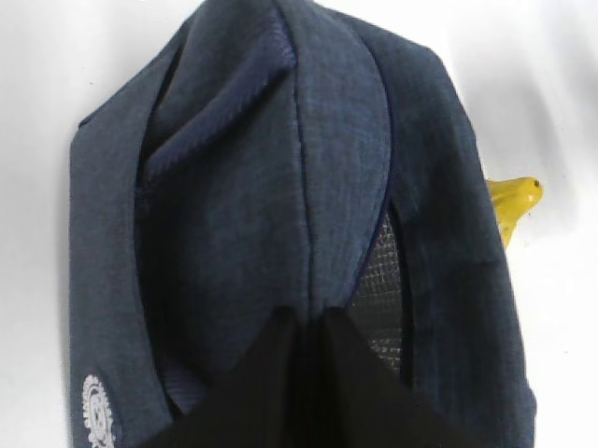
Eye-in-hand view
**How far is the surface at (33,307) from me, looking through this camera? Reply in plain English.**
Its depth is about 0.285 m.

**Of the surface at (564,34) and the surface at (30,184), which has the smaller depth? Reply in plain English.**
The surface at (30,184) is closer.

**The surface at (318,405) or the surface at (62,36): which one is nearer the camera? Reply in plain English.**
It looks like the surface at (318,405) is nearer.

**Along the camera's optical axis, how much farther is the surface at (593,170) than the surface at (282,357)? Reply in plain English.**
I'd say 0.449 m.

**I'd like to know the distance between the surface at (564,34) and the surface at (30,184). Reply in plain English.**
My estimate is 0.612 m.

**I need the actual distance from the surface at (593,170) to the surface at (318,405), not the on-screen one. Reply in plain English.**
About 0.560 m.

